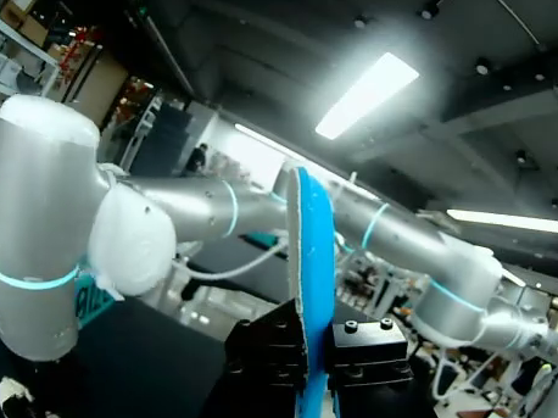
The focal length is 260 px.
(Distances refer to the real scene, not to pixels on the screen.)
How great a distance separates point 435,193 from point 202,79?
14.978 feet

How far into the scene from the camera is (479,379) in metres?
1.977

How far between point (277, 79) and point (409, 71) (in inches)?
97.27

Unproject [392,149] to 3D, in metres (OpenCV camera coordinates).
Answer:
(1.526, -0.816, 3.184)

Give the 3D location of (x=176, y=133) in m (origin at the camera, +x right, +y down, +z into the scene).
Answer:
(-0.857, -0.606, 1.933)

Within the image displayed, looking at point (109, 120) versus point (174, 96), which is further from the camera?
point (174, 96)

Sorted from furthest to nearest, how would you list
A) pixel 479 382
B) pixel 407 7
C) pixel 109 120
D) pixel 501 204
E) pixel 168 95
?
pixel 168 95
pixel 109 120
pixel 501 204
pixel 479 382
pixel 407 7

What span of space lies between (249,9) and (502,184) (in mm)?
3759

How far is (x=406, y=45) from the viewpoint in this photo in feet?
5.786

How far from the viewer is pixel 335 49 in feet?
7.595

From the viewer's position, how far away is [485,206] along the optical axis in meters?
3.205

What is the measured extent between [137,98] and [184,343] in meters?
4.317

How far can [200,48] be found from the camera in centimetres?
343.8

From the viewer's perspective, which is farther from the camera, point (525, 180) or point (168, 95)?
point (168, 95)

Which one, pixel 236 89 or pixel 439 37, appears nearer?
pixel 439 37

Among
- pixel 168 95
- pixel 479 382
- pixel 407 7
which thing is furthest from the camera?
pixel 168 95

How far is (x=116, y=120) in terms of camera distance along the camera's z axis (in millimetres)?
3533

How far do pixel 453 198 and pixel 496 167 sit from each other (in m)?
1.524

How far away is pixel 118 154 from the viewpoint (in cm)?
356.1

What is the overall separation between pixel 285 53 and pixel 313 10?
87.2 centimetres

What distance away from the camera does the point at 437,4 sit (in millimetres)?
1151

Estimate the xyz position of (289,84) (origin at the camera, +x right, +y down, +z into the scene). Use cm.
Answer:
(10.8, -179.1, 342.4)

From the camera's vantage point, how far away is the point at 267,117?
4494mm
